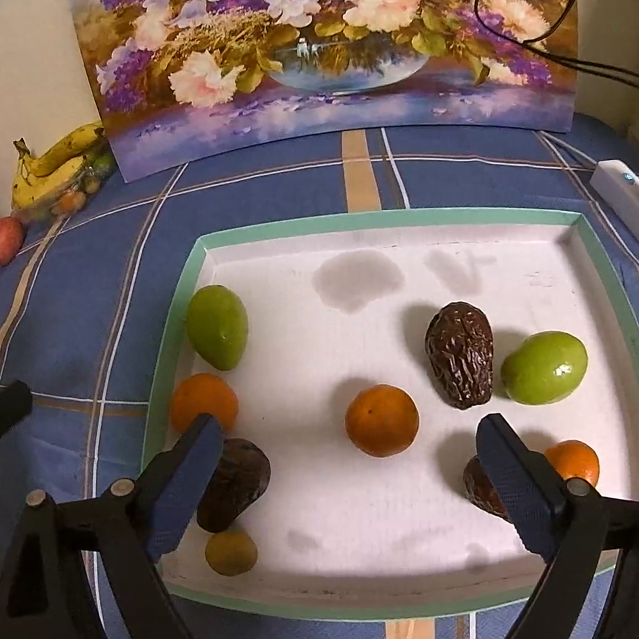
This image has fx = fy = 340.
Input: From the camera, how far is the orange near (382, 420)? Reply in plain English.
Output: In this image, the depth of the orange near (382, 420) is roughly 15.2 cm.
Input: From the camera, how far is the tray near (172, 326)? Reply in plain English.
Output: In this image, the depth of the tray near (172, 326) is roughly 19.4 cm.
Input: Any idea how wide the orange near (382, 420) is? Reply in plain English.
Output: The real width of the orange near (382, 420) is roughly 3.6 cm.
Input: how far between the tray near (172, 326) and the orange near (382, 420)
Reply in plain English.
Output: The distance from the tray near (172, 326) to the orange near (382, 420) is 14.0 cm.
